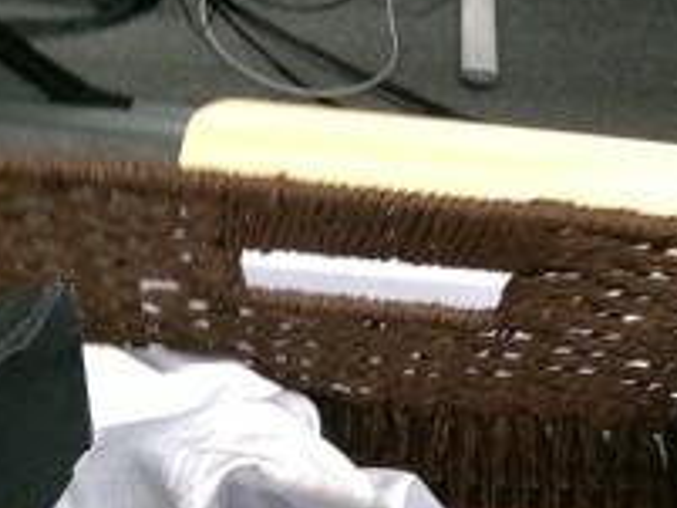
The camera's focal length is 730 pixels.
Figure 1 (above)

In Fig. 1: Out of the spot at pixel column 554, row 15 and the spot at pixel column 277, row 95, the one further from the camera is the spot at pixel column 554, row 15.
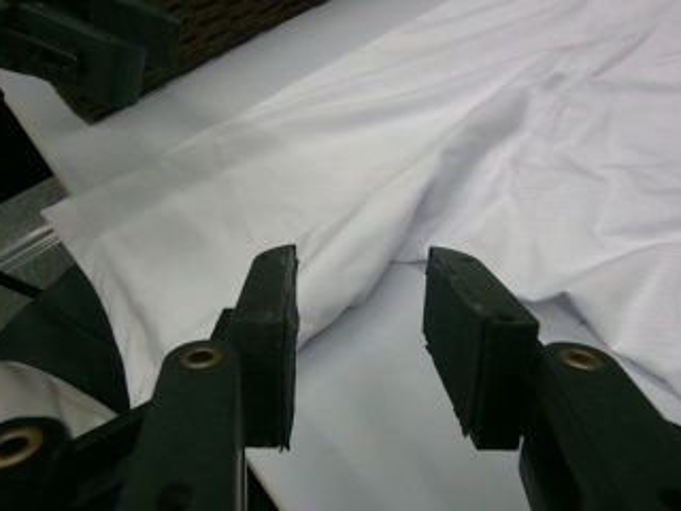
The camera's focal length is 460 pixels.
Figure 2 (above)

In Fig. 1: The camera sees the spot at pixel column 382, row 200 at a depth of 189 millimetres.
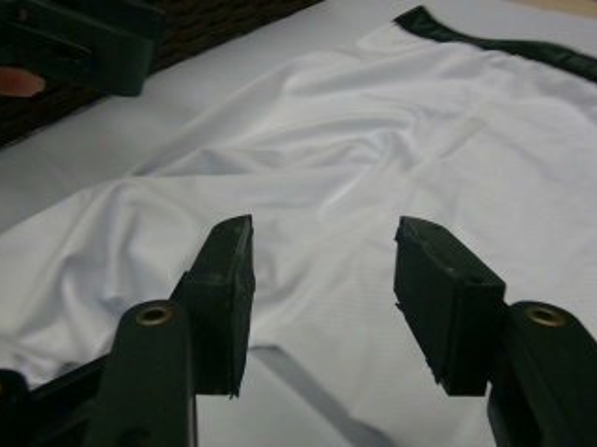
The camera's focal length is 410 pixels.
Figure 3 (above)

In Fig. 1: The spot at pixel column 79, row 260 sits 215 millimetres from the camera.
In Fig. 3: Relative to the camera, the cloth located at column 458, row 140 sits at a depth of 248 millimetres.
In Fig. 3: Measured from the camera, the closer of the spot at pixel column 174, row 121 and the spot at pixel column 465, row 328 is the spot at pixel column 465, row 328.
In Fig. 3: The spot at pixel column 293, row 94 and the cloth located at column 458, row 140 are 121 millimetres apart.
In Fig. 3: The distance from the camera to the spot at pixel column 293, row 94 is 298 millimetres.
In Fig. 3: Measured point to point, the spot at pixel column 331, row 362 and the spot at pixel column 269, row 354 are 25 millimetres apart.
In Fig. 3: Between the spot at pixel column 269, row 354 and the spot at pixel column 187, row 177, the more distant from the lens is the spot at pixel column 187, row 177.
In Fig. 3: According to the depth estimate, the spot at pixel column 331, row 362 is 162 millimetres from the camera.
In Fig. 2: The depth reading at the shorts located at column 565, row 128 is 237 millimetres.
